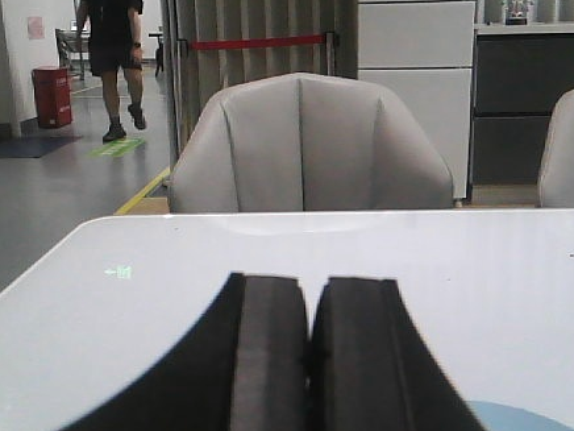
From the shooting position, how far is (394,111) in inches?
46.14

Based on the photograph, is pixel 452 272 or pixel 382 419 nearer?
pixel 382 419

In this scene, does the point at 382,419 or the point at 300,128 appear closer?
the point at 382,419

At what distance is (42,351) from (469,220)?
553 mm

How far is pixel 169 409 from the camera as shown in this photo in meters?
0.08

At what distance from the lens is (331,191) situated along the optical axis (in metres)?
1.20

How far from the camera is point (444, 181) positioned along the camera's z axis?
1086 mm

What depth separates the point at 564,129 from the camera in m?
1.05

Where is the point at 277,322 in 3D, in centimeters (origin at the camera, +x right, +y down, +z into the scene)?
(-0.1, 1.6, 10.1)

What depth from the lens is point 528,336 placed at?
0.56 meters

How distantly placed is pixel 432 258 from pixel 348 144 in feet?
1.58

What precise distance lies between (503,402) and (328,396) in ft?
1.42

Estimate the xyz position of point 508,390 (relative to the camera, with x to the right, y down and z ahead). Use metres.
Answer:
(0.166, 0.130, 0.486)

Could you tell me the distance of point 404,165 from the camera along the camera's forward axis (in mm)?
1126

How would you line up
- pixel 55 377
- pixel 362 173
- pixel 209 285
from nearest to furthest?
pixel 55 377
pixel 209 285
pixel 362 173

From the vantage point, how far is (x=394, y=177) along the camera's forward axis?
1.14 meters

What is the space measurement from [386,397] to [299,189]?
1129mm
